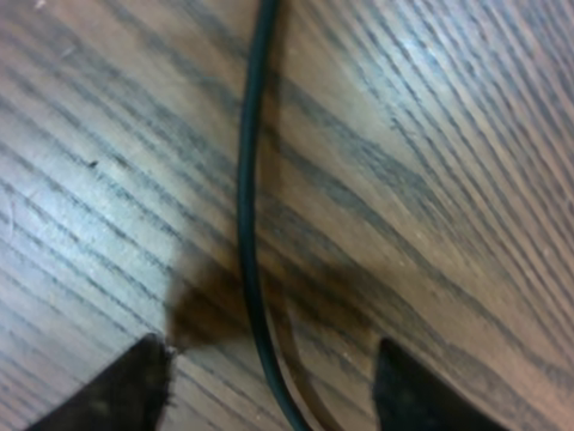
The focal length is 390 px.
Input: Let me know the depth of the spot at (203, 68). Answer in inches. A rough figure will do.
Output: 3in
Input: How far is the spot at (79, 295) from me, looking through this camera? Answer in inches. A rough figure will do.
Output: 4in
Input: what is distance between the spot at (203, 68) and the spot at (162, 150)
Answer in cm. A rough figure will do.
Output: 2cm
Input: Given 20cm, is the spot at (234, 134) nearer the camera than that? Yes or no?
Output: yes
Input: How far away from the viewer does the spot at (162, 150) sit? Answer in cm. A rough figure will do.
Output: 9cm
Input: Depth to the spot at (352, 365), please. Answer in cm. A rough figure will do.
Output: 11cm
